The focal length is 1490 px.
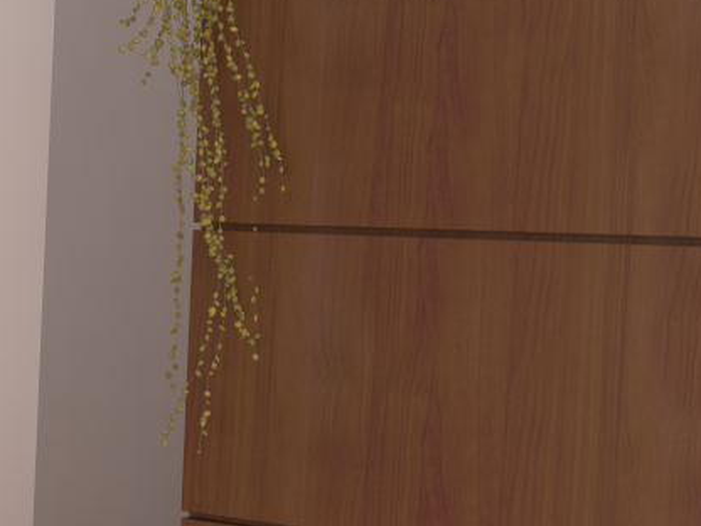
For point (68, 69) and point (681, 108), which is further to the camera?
point (68, 69)

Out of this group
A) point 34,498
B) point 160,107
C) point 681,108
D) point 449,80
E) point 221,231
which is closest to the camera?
point 681,108

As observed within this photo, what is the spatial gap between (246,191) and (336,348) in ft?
0.83

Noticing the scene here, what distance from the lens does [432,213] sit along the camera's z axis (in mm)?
1894

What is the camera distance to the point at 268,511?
2015 millimetres

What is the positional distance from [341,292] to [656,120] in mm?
480

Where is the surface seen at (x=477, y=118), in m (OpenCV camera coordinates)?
(0.16, -0.18, 1.86)

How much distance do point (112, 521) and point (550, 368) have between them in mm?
3264

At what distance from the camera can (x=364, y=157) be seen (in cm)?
195

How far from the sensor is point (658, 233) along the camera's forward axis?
5.70ft

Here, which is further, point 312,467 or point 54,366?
point 54,366

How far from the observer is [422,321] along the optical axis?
1.90m

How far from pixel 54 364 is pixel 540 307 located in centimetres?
300

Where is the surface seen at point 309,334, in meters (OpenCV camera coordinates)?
(-0.05, 0.09, 1.99)

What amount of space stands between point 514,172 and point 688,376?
0.33 meters

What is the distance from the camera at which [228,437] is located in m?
2.05

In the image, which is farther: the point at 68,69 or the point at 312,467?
the point at 68,69

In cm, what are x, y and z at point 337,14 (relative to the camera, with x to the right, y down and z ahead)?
(-2, -33, 197)

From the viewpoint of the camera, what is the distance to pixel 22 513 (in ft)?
14.9

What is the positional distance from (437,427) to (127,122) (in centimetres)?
312

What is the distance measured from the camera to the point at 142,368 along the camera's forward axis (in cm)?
493

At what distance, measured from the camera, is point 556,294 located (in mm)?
1802

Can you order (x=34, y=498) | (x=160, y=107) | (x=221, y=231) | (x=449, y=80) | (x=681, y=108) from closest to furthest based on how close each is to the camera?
1. (x=681, y=108)
2. (x=449, y=80)
3. (x=221, y=231)
4. (x=34, y=498)
5. (x=160, y=107)
